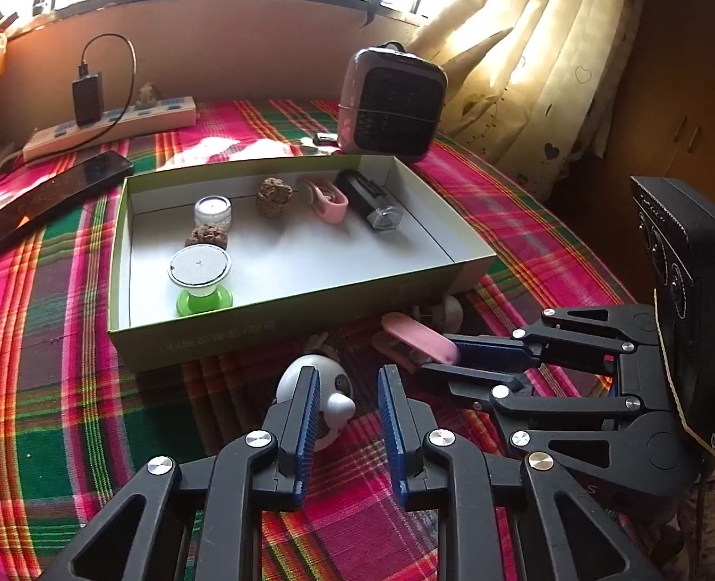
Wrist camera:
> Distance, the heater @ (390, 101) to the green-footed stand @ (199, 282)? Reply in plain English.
Somewhere around 281 millimetres.
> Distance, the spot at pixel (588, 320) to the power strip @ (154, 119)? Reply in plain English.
Somewhere around 479 millimetres.
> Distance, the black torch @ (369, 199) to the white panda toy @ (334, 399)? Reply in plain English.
Somewhere around 175 millimetres.
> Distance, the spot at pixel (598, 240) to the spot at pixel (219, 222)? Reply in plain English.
Somewhere around 1068 millimetres.
